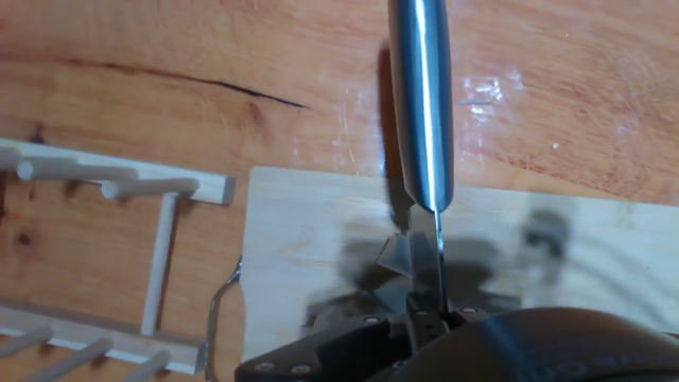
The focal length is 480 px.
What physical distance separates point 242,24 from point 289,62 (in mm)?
42

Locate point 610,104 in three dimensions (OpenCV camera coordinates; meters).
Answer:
(0.173, -0.058, 0.316)

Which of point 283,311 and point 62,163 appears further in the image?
point 283,311

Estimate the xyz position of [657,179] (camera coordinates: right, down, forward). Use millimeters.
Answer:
(202, -9, 314)

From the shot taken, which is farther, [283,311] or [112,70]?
[112,70]

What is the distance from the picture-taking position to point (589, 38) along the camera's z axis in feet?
1.037

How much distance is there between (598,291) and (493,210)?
0.082 m

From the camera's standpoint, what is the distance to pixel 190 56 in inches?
13.35

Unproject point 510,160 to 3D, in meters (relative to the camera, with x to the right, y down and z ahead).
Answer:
(0.110, -0.022, 0.321)

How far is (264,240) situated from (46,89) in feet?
0.645

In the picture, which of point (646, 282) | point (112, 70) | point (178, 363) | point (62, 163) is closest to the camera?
point (62, 163)

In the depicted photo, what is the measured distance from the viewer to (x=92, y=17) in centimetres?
34.4

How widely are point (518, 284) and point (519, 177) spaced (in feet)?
0.231

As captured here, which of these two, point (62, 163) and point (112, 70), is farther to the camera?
point (112, 70)

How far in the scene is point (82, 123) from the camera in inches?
13.63

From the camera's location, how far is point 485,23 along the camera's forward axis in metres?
0.322

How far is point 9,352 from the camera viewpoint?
0.919 feet

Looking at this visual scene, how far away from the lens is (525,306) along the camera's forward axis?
306 millimetres

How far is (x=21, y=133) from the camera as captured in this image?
1.149 feet

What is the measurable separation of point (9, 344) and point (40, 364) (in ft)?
0.249

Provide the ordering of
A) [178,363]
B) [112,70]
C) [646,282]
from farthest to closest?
1. [112,70]
2. [178,363]
3. [646,282]

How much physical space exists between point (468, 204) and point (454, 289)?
0.055 metres

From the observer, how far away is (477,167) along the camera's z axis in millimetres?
323
